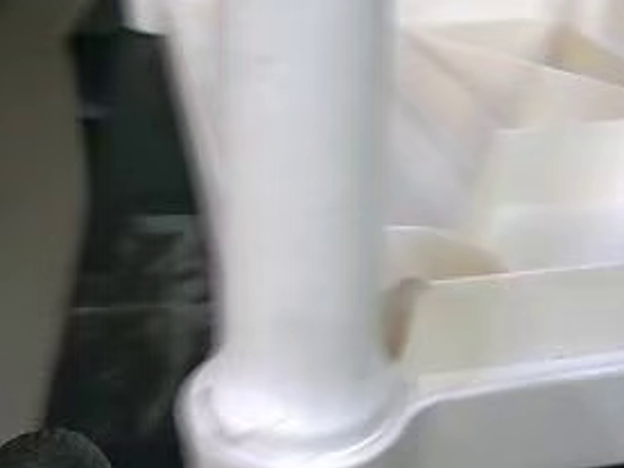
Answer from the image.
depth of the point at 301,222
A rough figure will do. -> 19 cm
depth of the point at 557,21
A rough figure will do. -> 59 cm
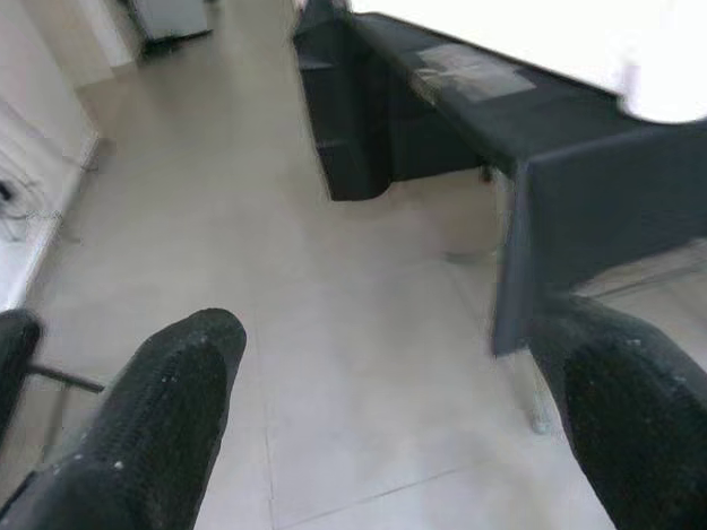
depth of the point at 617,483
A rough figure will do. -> 7 cm
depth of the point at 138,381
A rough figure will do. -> 7 cm
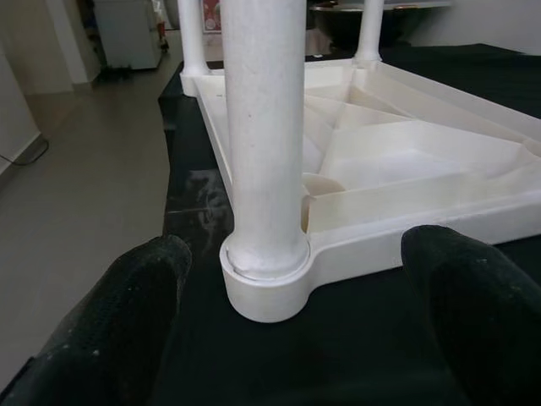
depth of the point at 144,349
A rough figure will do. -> 7 cm
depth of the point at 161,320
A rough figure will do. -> 8 cm
